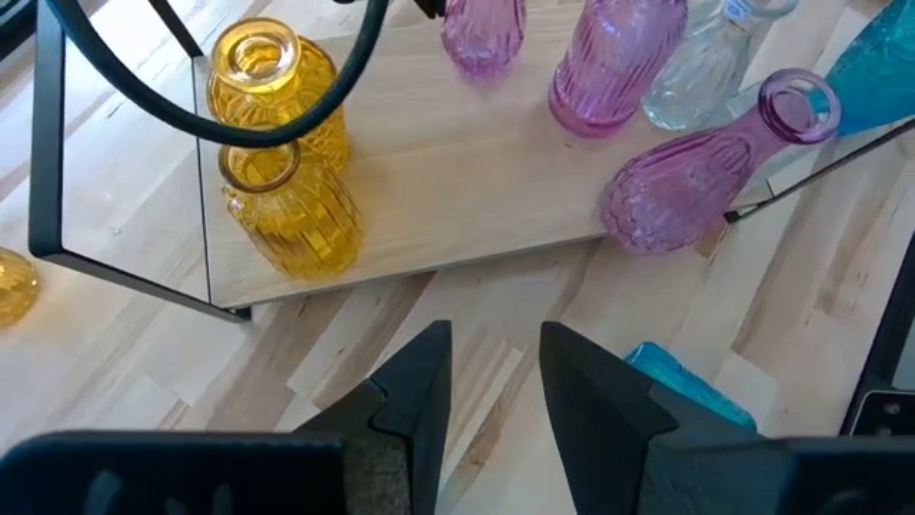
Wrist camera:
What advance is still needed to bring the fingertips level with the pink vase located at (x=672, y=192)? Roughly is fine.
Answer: 0.17 meters
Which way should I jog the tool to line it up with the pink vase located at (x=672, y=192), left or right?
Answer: right
